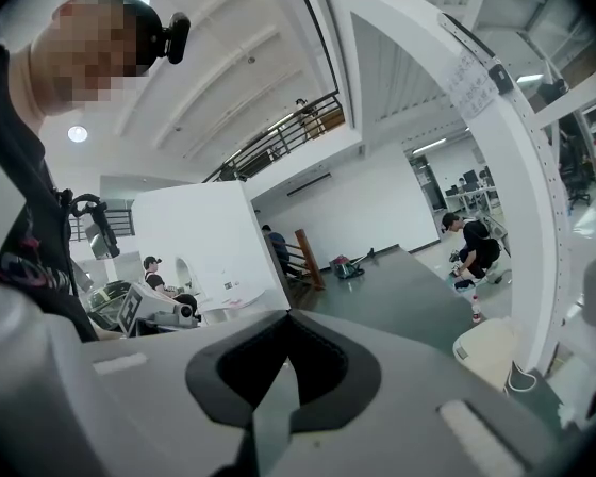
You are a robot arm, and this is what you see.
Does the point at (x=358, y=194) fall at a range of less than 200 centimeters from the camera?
nope
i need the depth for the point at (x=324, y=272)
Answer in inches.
175.5 inches
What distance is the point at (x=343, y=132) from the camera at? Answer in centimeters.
266.1 centimeters
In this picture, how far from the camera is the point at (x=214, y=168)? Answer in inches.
265.9 inches
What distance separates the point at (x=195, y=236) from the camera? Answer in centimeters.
214.0 centimeters
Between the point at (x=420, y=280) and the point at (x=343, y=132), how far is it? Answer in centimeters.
280.2 centimeters
